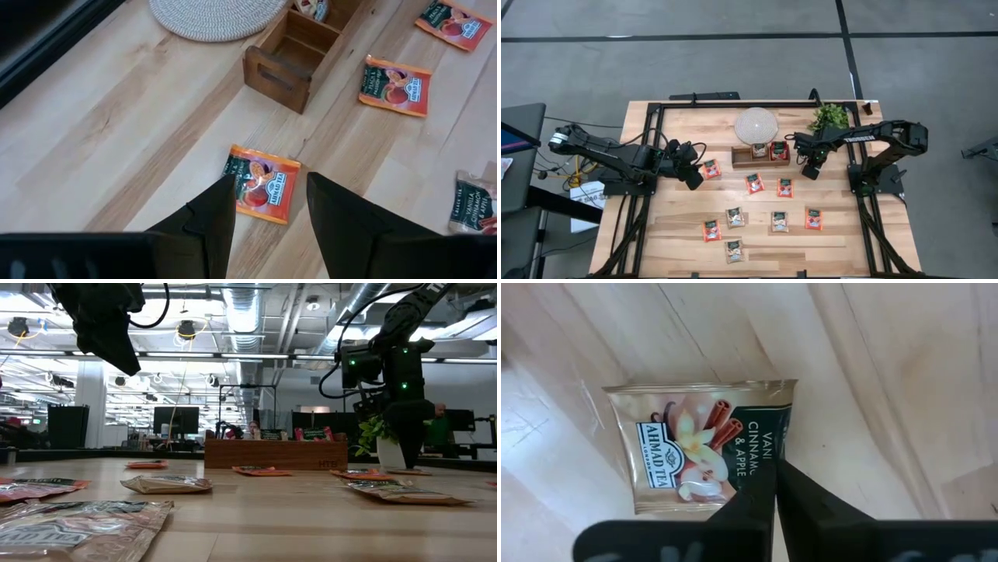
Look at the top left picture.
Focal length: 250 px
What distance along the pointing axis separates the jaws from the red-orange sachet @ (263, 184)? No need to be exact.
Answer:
5 in.
